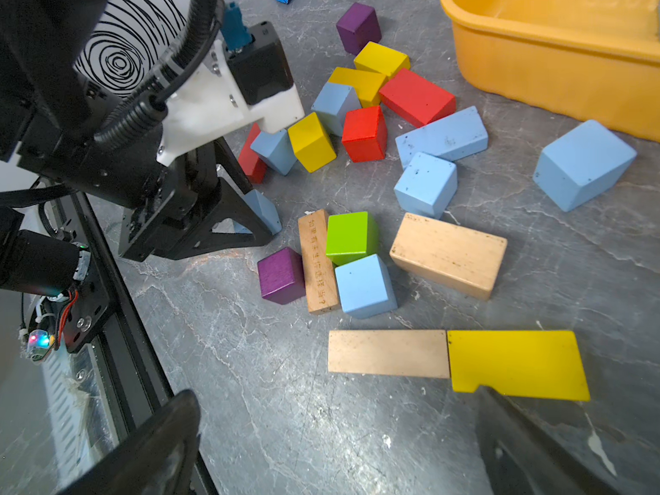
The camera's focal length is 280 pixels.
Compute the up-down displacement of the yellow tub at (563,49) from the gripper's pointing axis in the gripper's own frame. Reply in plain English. Shift 10.5 cm up to line up.
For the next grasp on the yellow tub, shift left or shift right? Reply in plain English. right
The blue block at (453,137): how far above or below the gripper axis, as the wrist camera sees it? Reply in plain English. I'd say 5.8 cm up.
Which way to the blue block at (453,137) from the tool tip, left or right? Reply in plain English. I'd say right.
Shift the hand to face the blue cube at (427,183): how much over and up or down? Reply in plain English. Shift 5.8 cm right and 3.6 cm up.
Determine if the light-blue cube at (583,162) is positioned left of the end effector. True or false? false
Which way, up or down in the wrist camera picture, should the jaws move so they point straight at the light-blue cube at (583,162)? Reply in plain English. That's a move up.
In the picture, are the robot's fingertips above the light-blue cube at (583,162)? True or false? False.
